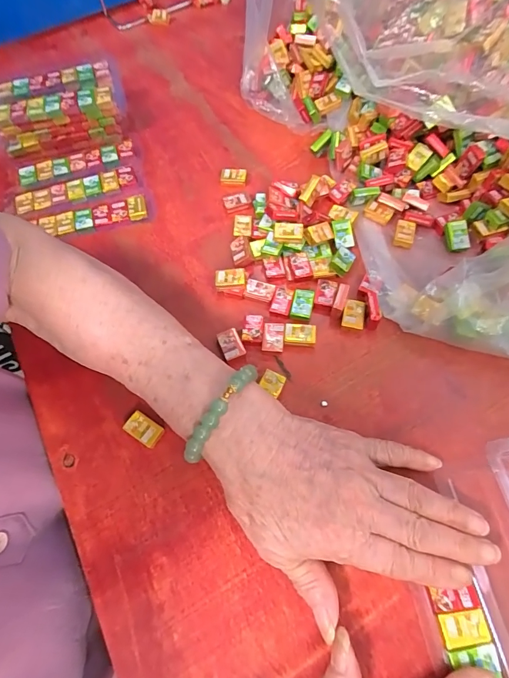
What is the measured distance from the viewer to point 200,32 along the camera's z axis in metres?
0.53

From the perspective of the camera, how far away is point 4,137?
15.69 inches

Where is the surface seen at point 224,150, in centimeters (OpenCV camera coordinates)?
(-3.3, -20.8, 42.1)

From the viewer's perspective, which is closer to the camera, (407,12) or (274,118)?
(407,12)

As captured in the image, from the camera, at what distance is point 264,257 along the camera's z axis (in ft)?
1.11

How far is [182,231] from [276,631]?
32.3 centimetres

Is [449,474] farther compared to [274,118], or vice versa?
[274,118]

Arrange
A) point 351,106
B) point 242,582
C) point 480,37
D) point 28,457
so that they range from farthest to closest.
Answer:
point 351,106
point 480,37
point 28,457
point 242,582

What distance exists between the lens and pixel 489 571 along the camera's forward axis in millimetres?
237

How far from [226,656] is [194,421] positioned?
0.458 feet

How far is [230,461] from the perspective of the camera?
218 millimetres

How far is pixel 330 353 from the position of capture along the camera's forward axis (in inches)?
12.02

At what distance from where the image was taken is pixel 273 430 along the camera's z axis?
0.23 metres

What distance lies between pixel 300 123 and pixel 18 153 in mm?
307

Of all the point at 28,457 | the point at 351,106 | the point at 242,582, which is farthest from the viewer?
the point at 351,106

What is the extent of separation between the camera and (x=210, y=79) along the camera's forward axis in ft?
1.56

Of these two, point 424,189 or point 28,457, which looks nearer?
point 28,457

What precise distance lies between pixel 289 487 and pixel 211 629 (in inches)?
4.05

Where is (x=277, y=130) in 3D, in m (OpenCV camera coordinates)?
(0.026, -0.236, 0.433)

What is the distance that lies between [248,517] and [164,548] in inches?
2.78

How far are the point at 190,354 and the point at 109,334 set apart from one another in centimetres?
5.2

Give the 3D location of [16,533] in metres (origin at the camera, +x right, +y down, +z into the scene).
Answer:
(-0.159, 0.130, 0.255)

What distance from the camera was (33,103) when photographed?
0.39m
